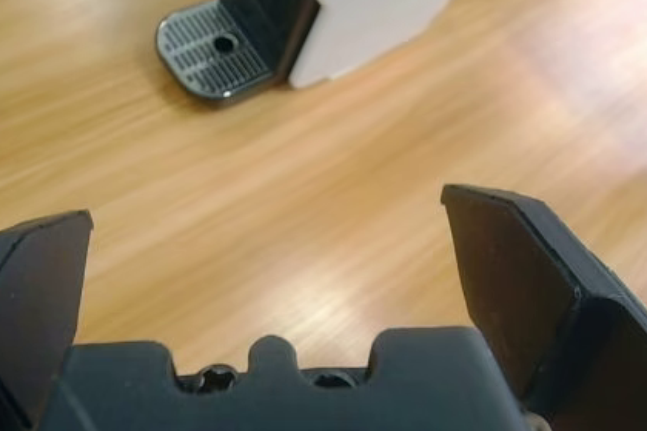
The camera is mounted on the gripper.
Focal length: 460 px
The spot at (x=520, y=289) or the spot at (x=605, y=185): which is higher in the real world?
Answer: The spot at (x=520, y=289).
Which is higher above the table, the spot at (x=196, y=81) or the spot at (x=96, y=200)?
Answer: The spot at (x=196, y=81).
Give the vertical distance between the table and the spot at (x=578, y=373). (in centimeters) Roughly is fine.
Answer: 26 cm.
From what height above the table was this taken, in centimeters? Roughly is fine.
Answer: 33 cm.
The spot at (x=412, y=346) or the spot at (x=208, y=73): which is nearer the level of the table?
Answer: The spot at (x=208, y=73).
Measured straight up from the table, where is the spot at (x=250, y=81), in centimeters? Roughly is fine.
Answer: 2 cm.
